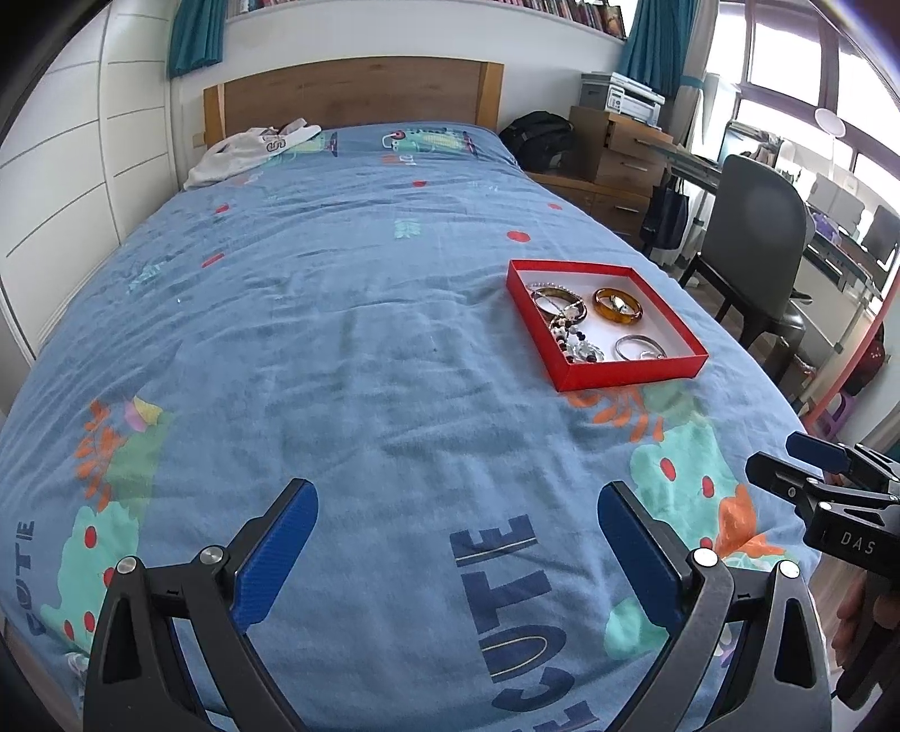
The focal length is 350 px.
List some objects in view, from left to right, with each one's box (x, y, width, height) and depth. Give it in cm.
white cloth: [184, 119, 137, 71], 97.8 cm
black backpack: [500, 111, 74, 61], 137.4 cm
red box: [506, 260, 203, 132], 41.8 cm
wooden drawer cabinet: [544, 185, 51, 30], 155.9 cm
amber bracelet: [593, 288, 50, 36], 43.7 cm
dark tote bag: [640, 176, 48, 81], 143.3 cm

